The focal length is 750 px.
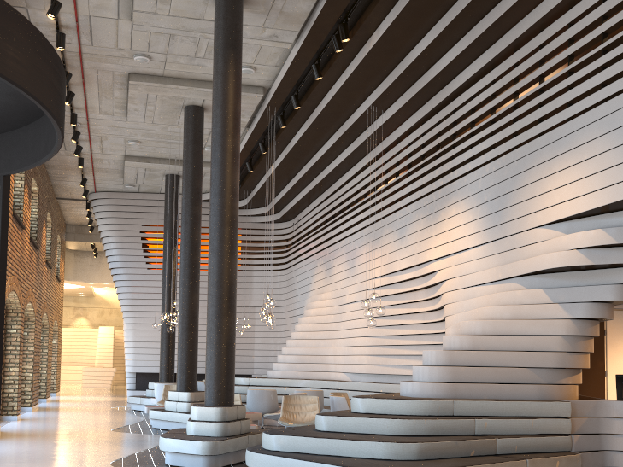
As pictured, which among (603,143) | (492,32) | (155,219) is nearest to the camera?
(603,143)

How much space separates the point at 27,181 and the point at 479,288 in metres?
10.1

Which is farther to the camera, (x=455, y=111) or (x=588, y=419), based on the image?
(x=455, y=111)

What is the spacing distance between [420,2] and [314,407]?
5.91 metres

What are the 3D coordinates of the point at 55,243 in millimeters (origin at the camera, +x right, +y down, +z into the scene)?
(-7888, 321, 23226)

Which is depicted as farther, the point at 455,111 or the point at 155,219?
the point at 155,219

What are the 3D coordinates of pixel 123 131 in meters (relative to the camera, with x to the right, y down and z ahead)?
(-4.02, -2.17, 16.34)

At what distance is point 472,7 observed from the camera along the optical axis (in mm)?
9462

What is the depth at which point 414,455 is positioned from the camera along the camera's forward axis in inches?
269

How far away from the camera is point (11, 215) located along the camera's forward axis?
44.0 ft

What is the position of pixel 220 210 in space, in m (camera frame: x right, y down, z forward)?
(-1.15, -0.29, 9.57)

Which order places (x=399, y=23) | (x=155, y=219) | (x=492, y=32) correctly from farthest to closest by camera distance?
(x=155, y=219), (x=399, y=23), (x=492, y=32)

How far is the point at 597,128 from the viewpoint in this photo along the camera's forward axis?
7830 millimetres

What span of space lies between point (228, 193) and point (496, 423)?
433 cm

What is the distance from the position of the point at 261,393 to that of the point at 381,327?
256cm

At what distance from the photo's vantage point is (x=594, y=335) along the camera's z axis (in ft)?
27.2

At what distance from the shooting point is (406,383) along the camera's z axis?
328 inches

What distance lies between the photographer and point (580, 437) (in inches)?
313

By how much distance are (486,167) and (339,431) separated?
14.2 ft

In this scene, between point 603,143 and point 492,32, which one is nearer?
point 603,143

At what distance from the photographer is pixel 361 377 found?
14.9m

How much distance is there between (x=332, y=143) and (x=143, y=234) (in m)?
8.94

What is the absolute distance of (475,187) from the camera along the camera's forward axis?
1038cm
